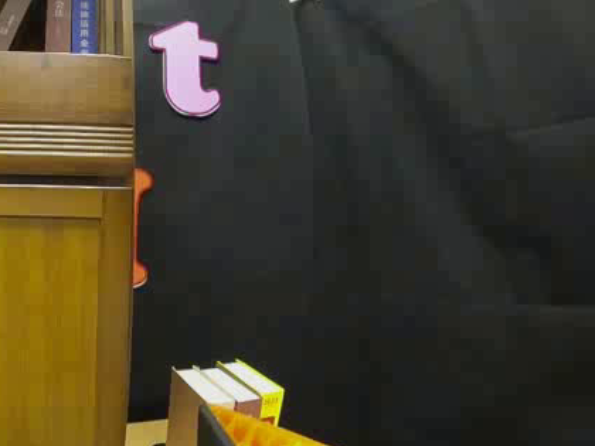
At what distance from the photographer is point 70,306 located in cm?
41.6

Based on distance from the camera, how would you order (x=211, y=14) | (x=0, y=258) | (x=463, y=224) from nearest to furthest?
(x=0, y=258) < (x=463, y=224) < (x=211, y=14)

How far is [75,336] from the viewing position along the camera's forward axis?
42.0 centimetres

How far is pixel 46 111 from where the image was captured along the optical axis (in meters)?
0.395

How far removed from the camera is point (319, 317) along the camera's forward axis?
1.117m

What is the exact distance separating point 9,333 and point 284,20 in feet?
4.024

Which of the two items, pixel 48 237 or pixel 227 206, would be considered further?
pixel 227 206

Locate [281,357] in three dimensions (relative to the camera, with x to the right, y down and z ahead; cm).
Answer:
(-2.1, 38.4, 118.1)

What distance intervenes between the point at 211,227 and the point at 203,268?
0.358ft

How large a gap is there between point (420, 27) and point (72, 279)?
38.06 inches

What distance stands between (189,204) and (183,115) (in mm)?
237

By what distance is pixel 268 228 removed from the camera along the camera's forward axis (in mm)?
1178

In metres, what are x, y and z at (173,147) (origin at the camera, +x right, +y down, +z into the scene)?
(-0.273, -0.194, 1.019)

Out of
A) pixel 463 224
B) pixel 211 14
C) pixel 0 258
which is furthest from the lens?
pixel 211 14

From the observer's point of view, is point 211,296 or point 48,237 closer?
point 48,237

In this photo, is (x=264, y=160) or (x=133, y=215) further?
(x=264, y=160)

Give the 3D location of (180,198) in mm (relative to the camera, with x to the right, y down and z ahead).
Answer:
(-261, -63, 1024)

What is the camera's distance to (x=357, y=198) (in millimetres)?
1097

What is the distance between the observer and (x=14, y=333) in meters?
0.386

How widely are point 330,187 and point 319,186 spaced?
0.039 meters

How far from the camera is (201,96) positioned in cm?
107.9

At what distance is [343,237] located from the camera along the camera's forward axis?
1.112 m

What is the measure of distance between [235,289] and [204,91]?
1.795ft
